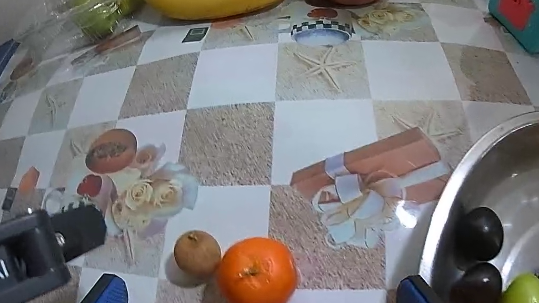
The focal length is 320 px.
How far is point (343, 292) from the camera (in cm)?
16.1
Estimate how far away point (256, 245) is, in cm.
15.3
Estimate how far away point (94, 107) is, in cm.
26.3
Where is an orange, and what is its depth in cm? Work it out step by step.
Pixel: (256, 273)
Edges: (217, 276), (297, 276)
Apparent span = 297 - 217 = 80 px
Actual span: about 3.8 cm
Distance from the camera = focal length * actual span / apparent span = 320 * 3.8 / 80 = 15.2 cm
